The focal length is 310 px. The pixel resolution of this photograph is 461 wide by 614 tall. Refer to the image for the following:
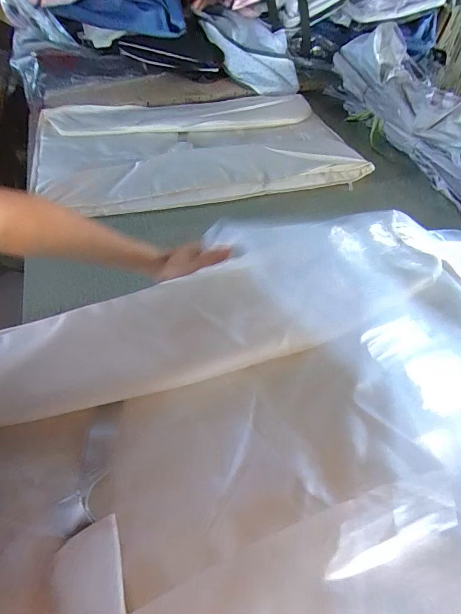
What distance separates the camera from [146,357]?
28.9 cm

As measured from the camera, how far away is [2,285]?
4.539ft

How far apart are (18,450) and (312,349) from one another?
11.38 inches

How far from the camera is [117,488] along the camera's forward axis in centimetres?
25.8

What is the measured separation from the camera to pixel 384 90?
85.9 centimetres

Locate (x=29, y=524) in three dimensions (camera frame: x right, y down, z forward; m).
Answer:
(-0.162, 0.175, 0.246)

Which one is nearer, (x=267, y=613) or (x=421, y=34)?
(x=267, y=613)

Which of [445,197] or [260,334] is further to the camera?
[445,197]

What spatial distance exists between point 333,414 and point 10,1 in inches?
53.72

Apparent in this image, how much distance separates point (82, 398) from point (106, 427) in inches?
1.40

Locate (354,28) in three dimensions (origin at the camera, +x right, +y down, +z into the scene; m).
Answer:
(0.369, -0.827, 0.908)

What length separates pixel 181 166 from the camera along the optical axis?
26.56 inches

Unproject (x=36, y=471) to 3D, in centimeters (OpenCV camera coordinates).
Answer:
(-17.1, 14.5, 27.0)

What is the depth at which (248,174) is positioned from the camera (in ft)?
2.293

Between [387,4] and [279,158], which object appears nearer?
[279,158]

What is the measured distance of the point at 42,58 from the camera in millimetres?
804

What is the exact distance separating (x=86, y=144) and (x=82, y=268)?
16.27 inches

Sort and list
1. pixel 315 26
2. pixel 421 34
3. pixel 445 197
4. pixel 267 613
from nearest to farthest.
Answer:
pixel 267 613 → pixel 445 197 → pixel 315 26 → pixel 421 34

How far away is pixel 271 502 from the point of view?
0.225 metres

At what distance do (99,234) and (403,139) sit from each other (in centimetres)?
83.7

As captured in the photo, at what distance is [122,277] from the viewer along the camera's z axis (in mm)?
511

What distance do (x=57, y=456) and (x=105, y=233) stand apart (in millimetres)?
257

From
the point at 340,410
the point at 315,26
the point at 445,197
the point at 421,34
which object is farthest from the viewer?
the point at 421,34
